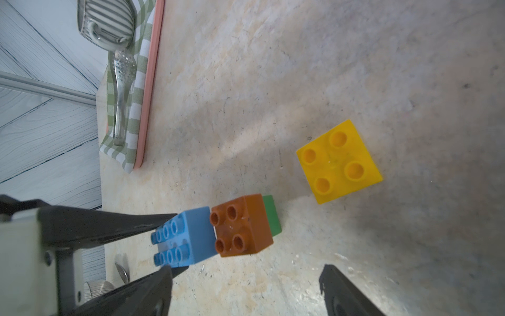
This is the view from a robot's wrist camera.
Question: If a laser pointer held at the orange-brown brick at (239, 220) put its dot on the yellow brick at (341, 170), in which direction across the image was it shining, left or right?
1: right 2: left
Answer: 1

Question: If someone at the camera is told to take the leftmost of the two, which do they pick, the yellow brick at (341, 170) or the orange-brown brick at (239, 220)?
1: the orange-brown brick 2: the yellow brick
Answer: 1

